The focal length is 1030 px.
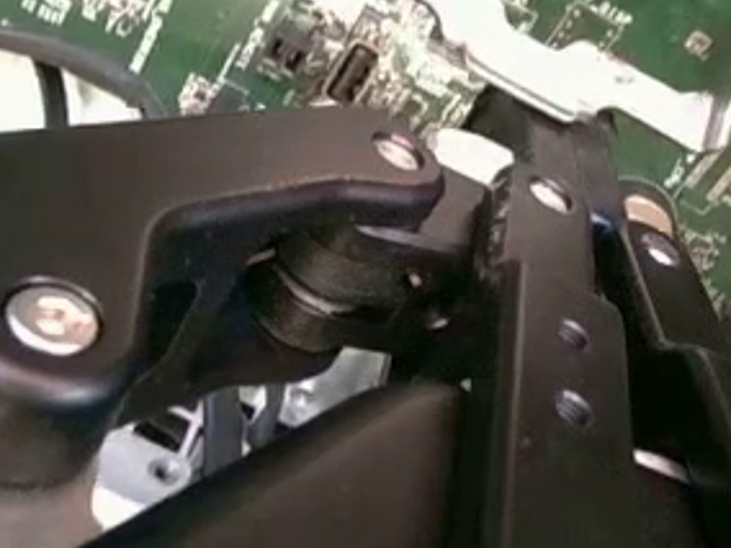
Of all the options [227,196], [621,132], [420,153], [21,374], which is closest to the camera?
[21,374]

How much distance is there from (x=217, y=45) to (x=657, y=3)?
8.5cm

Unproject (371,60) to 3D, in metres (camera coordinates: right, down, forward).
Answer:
(0.001, -0.039, 0.185)

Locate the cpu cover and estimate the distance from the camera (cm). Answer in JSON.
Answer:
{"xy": [526, 63], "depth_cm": 15.3}

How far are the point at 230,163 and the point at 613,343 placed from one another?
4.0 centimetres

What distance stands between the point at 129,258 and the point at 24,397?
16 mm

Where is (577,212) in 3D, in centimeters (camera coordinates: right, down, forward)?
(2.7, -0.8, 12.6)

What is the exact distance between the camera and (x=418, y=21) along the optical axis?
0.623 feet

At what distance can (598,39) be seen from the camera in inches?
7.40

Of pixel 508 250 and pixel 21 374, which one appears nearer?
pixel 21 374

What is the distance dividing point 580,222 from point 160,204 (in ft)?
0.186

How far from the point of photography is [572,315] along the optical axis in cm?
9.5

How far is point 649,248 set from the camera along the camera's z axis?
129mm

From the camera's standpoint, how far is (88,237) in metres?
0.080

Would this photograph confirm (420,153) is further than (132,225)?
Yes

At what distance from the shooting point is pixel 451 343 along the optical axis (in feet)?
0.332

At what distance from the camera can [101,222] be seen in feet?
0.270

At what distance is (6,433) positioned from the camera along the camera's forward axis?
68 millimetres
